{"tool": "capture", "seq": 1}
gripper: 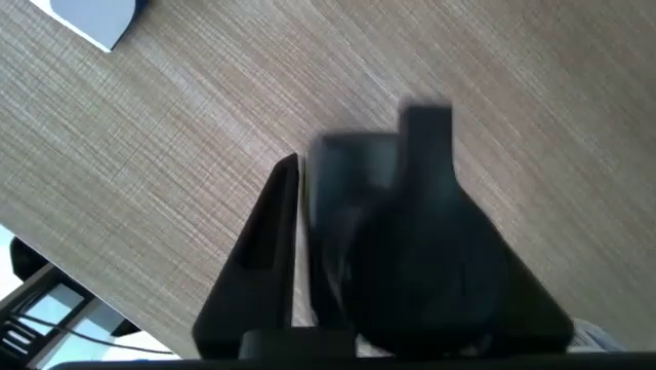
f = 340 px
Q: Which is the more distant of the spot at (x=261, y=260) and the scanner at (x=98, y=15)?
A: The scanner at (x=98, y=15)
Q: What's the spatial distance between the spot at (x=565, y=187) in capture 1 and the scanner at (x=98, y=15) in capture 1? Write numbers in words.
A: Twenty-eight centimetres
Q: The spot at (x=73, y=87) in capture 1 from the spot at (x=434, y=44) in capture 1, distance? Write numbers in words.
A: Twenty centimetres
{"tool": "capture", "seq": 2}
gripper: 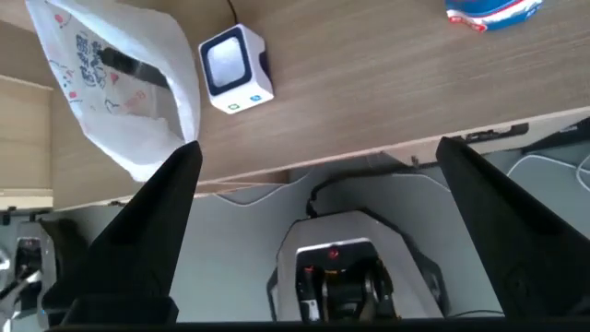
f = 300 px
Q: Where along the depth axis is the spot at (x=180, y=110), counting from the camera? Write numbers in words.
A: Fifty centimetres
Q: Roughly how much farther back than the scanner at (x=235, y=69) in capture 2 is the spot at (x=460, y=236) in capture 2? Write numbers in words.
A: Fifty-two centimetres
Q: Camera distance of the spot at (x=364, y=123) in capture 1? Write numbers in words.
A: Nineteen centimetres
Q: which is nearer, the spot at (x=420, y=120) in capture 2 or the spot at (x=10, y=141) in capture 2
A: The spot at (x=420, y=120) in capture 2
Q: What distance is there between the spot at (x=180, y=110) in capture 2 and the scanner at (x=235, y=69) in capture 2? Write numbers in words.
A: Twelve centimetres
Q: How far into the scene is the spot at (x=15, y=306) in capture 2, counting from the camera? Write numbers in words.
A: One hundred sixty-four centimetres
